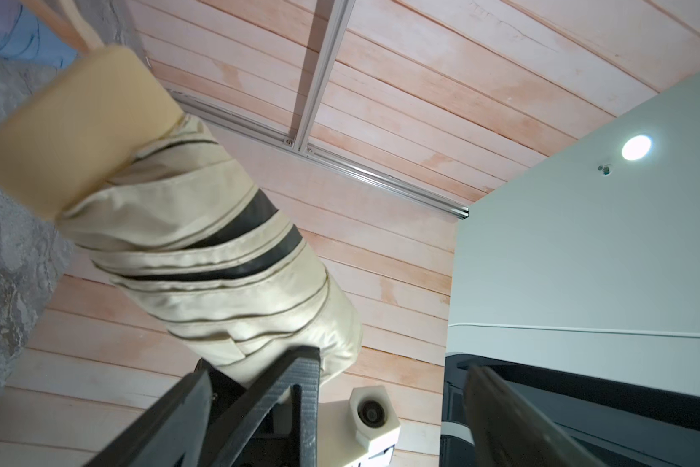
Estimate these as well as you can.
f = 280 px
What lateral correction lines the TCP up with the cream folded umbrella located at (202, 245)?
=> left 5 cm
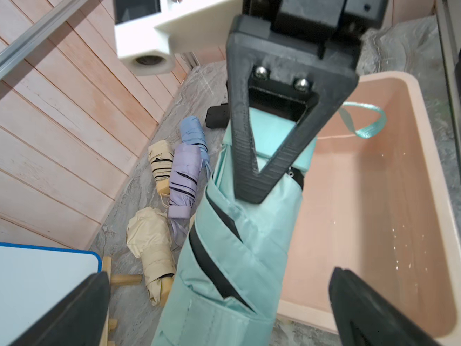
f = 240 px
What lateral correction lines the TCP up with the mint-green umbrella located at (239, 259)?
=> right 1 cm
